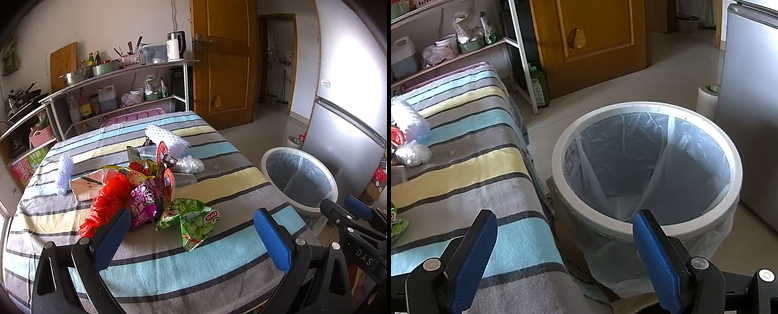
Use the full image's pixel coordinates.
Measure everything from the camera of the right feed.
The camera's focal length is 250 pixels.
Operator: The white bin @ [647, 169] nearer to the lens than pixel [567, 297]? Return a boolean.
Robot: False
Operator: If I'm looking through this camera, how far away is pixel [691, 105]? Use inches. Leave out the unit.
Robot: 50.7
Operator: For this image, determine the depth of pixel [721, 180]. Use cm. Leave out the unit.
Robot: 29.4
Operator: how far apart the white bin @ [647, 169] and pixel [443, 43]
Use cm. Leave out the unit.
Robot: 124.9
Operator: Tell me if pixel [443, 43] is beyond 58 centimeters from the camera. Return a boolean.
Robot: True
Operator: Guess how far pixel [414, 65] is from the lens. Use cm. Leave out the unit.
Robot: 104.7
